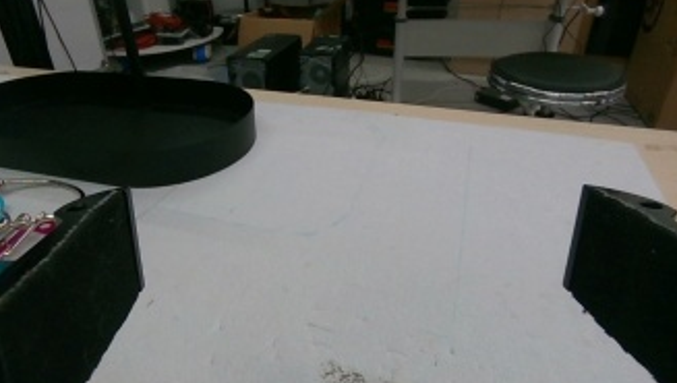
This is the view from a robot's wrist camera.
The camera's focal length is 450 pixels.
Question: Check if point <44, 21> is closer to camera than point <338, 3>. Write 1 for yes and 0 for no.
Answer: 1

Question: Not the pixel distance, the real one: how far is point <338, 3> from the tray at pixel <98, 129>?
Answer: Looks like 2.53 m.

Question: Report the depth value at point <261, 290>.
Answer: 0.24 m or so.

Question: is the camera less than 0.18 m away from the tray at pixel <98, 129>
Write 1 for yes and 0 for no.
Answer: 0

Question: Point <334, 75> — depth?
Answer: About 1.86 m.

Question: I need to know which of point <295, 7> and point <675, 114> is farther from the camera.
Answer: Farther: point <295, 7>

